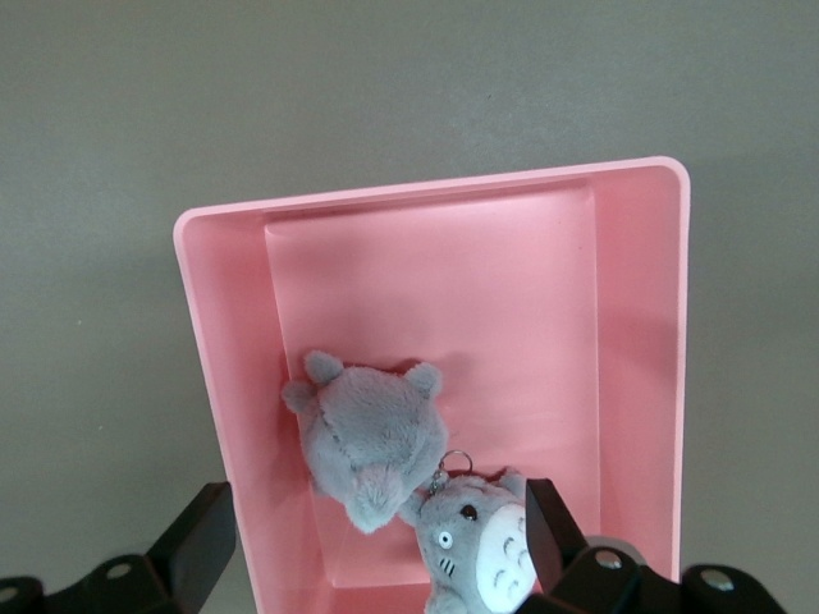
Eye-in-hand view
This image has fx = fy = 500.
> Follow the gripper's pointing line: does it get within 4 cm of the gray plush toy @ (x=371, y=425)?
Yes.
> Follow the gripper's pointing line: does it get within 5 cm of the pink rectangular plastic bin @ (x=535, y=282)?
No.
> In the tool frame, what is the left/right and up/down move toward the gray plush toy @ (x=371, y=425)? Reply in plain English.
In the gripper's own frame, pointing the fingers straight at the gray plush toy @ (x=371, y=425) calls for a shift of 1.2 cm left and 2.3 cm down.
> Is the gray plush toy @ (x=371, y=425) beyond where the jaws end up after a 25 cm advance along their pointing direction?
No.
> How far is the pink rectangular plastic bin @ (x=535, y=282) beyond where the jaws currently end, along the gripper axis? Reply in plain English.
Looking down the gripper's axis, the fingertips are behind the pink rectangular plastic bin @ (x=535, y=282) by 17.4 cm.
